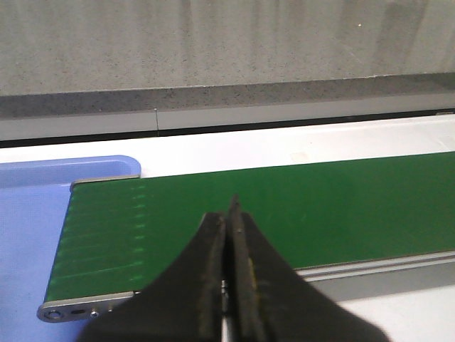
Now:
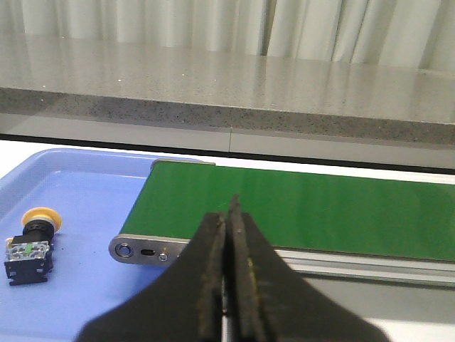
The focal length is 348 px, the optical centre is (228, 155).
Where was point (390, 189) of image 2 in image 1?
[311, 176]
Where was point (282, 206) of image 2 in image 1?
hidden
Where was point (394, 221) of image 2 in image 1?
[313, 219]
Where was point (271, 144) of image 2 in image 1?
[200, 117]
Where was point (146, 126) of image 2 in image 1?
[60, 119]
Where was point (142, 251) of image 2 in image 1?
[73, 312]
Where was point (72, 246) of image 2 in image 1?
[4, 293]
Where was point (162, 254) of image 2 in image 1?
[93, 312]
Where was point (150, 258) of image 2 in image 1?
[82, 315]
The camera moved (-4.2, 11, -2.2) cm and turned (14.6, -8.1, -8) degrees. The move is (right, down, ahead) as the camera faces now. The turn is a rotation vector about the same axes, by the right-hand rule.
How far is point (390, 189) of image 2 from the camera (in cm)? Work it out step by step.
Match in image 1: (311, 176)
Lens distortion: small
With the camera's turn undone = (311, 176) rotated by (-14.6, 8.1, 8) degrees = (361, 288)
Disparity in y = 288 - 189 = 99 px
Pixels from centre = 288 - 155 = 133 px
Depth = (focal length * move down - pixels from centre * move ahead) / disparity = (348 * 11 - 133 * (-2.2)) / 99 = (3828 - (-292.6)) / 99 = 4120.6 / 99 = 41.6 cm
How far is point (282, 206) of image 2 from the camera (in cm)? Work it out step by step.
Match in image 1: hidden, so can't triangulate
Estimated depth: about 36.3 cm
